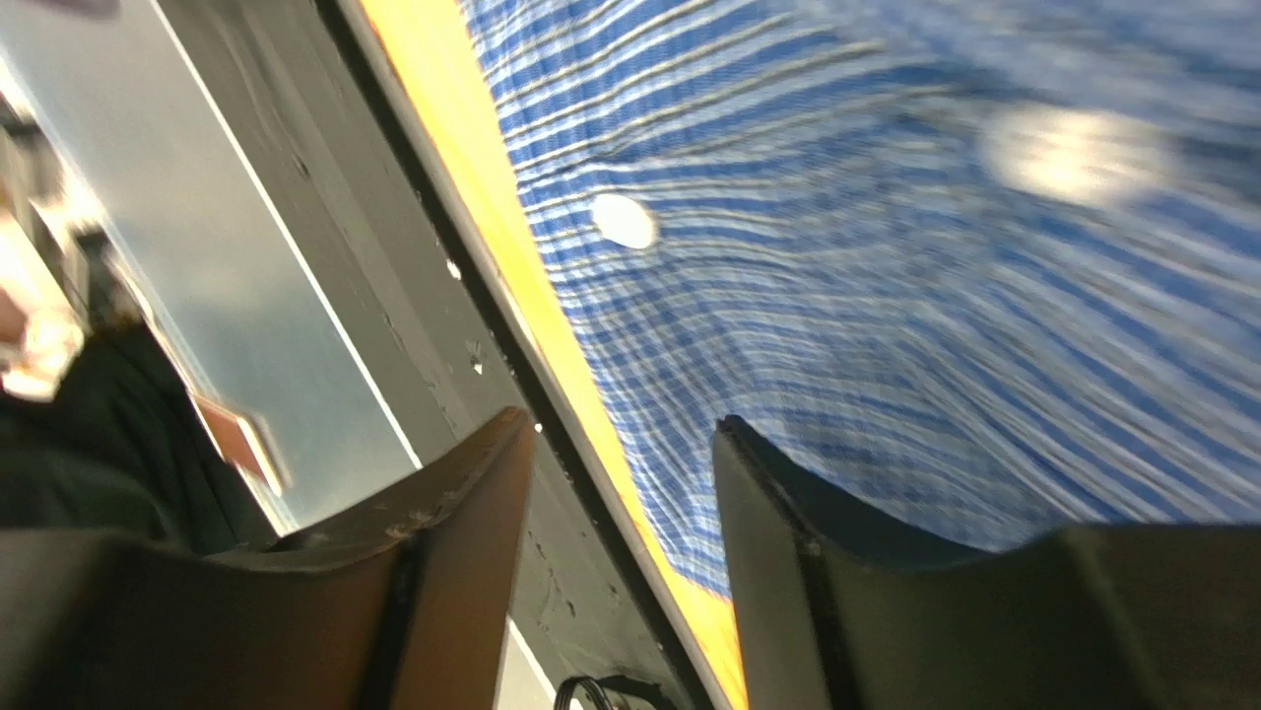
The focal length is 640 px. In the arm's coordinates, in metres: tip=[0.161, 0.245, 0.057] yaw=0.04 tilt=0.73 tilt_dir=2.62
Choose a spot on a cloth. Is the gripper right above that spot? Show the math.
Cloth: at (943, 284)
Spot straight below the gripper: (726, 342)
Offset right in the picture ≈ 0.056 m
Offset up in the picture ≈ 0.042 m
Picture right, in the arm's axes = (cos(yaw), sin(yaw)) = (cos(0.04), sin(0.04)) = (0.999, 0.040)
Picture up, in the arm's axes = (-sin(yaw), cos(yaw)) = (-0.040, 0.999)
Move = offset right × picture right + offset up × picture up = 0.056 × (0.999, 0.040) + 0.042 × (-0.040, 0.999) = (0.054, 0.044) m
Goal = tip + move = (0.161, 0.245) + (0.054, 0.044) = (0.215, 0.289) m
Length of the move = √(0.054² + 0.044²) = 0.070 m
Lined up (within 0.02 m)? 0.070 ≥ 0.02, so no
